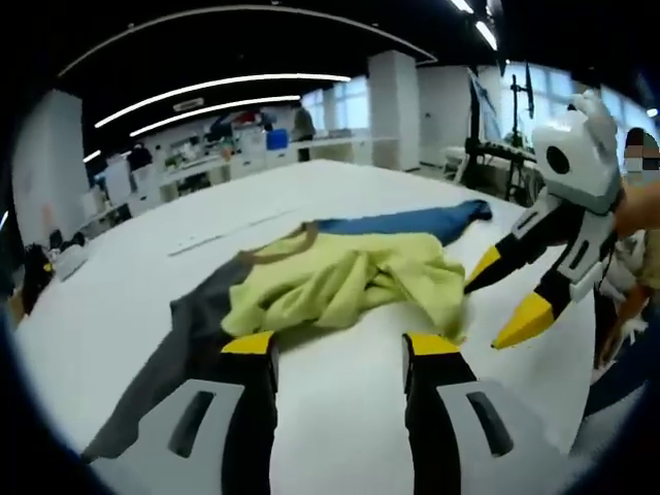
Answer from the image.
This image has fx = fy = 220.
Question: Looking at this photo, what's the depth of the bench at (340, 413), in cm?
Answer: I'd estimate 12.1 centimeters.

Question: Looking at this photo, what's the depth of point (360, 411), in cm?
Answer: I'd estimate 12.1 centimeters.

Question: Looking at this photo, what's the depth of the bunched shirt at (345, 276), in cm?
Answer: I'd estimate 22.1 centimeters.

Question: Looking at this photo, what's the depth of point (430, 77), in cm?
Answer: I'd estimate 335.3 centimeters.

